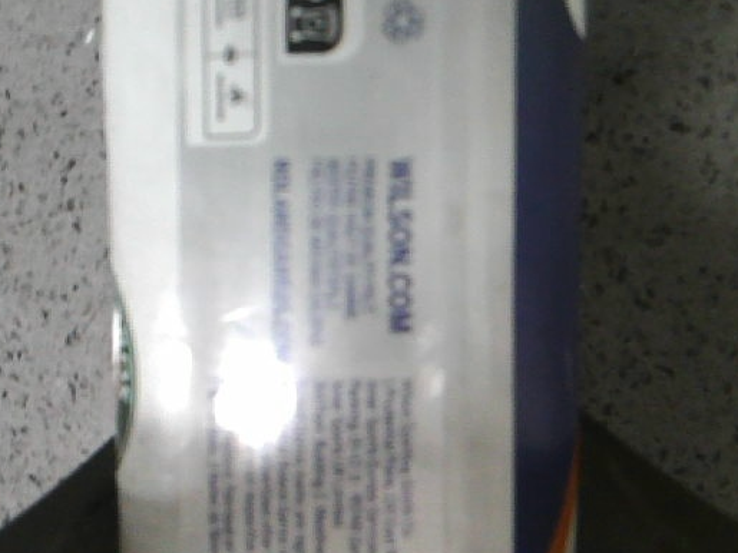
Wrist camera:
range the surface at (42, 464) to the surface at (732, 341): 6.2 in
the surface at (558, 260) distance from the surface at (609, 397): 2.6 in
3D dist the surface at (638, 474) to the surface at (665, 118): 3.1 in
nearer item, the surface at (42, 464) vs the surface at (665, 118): the surface at (665, 118)
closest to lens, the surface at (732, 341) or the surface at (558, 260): the surface at (558, 260)
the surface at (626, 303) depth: 5.7 in
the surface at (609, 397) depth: 5.8 in
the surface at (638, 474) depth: 3.6 in
